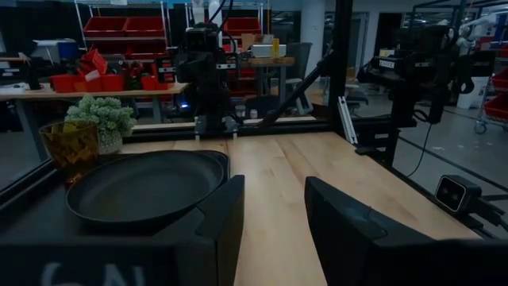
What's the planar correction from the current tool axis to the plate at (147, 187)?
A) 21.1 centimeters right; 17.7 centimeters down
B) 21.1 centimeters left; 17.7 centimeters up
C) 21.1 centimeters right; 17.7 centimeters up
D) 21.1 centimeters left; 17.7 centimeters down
D)
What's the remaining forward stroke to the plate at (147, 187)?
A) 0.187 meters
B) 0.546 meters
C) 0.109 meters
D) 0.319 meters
D)
